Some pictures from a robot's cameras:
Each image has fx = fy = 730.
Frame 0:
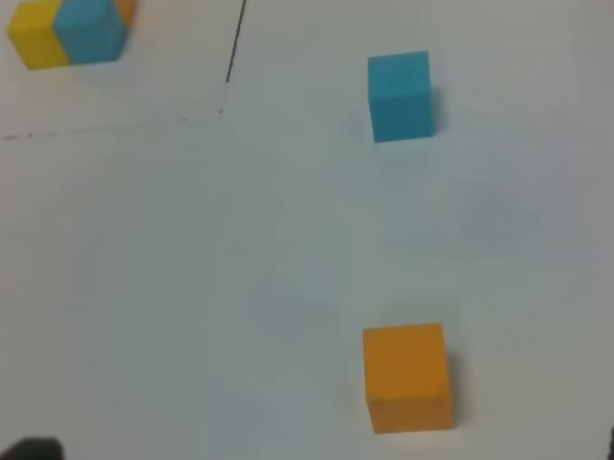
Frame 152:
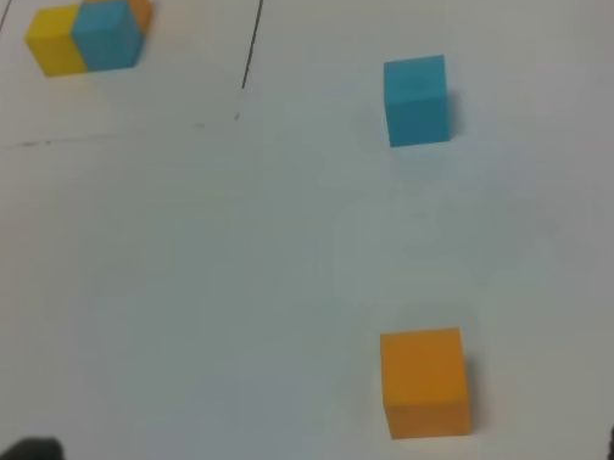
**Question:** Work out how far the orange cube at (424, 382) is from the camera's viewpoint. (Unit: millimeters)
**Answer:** 353

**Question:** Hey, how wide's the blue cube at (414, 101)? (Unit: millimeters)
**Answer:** 40

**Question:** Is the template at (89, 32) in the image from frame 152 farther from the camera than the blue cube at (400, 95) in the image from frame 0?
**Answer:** yes

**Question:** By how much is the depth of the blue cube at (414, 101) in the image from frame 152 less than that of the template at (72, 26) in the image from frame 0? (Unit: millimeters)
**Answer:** 125

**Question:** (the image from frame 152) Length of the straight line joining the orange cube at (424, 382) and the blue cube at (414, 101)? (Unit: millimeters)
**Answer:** 201

